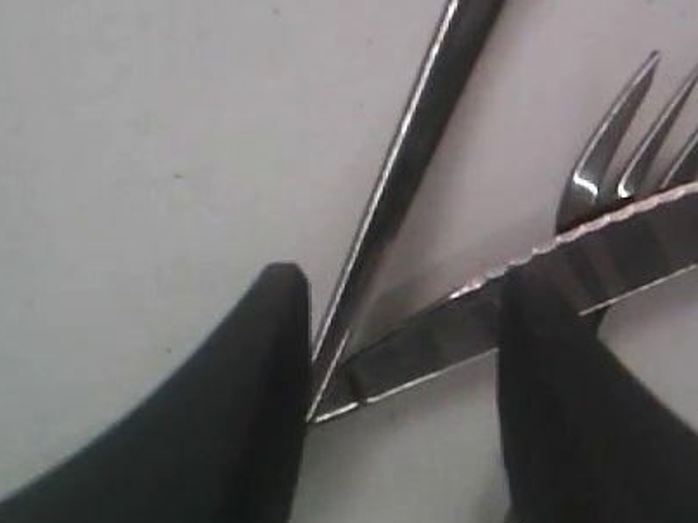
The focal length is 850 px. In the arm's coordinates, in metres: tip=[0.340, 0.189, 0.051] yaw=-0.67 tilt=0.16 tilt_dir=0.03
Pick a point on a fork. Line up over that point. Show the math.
Fork: pixel (591, 194)
Spot straight below the gripper: (387, 268)
Error right in the picture: about 0.039 m
Error up in the picture: about 0.014 m
Picture right, in the arm's axes = (cos(yaw), sin(yaw)) = (cos(-0.67), sin(-0.67)) = (0.784, -0.621)
Picture up, in the arm's axes = (-sin(yaw), cos(yaw)) = (0.621, 0.784)
Move = error right * picture right + error up * picture up = 0.039 * (0.784, -0.621) + 0.014 * (0.621, 0.784) = (0.039, -0.013) m
Goal = tip + move = (0.340, 0.189) + (0.039, -0.013) = (0.379, 0.176) m
Distance to move = sqrt(0.039^2 + (-0.013)^2) = 0.041 m
Lined up to begin with (within 0.02 m)? 0.041 >= 0.02, so no
